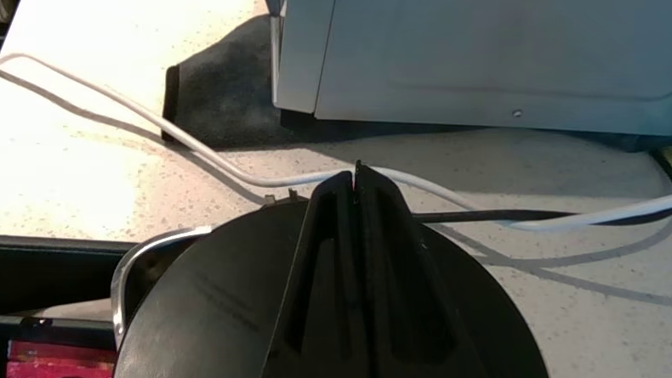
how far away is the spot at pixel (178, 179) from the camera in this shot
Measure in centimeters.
39.7 cm.
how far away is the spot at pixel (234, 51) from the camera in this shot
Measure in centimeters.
42.1 cm.
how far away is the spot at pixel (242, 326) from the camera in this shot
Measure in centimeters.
11.9 cm.
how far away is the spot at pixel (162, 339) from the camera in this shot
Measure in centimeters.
11.6 cm.
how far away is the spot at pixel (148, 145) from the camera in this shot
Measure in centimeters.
40.9 cm.
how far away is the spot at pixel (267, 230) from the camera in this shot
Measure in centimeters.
14.2 cm.
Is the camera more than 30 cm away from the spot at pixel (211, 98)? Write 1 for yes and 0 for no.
1
